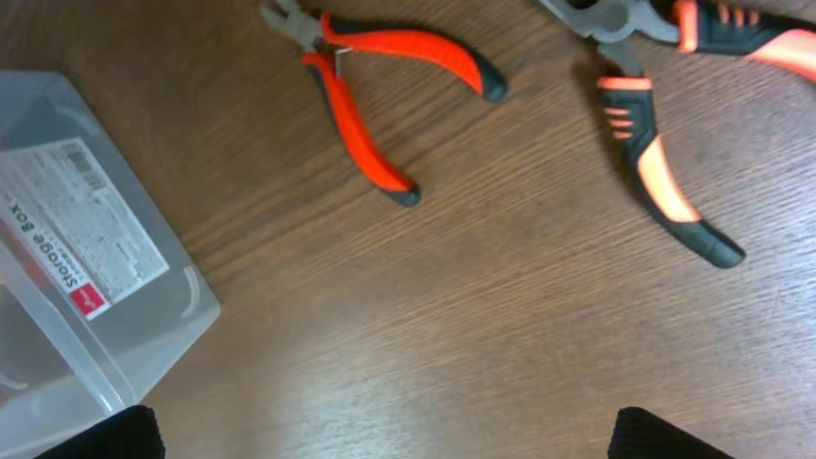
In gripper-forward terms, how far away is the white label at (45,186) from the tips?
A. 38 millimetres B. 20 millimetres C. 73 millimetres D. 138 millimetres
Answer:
D
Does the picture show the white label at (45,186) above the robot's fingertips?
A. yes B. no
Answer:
A
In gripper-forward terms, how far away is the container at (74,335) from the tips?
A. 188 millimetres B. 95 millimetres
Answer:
B
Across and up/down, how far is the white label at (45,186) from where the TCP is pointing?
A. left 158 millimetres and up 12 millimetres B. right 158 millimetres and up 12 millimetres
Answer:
A
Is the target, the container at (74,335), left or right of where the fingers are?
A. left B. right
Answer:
A
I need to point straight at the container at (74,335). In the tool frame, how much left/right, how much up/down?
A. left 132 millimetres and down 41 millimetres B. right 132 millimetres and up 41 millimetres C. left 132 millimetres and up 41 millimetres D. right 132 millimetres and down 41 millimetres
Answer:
A
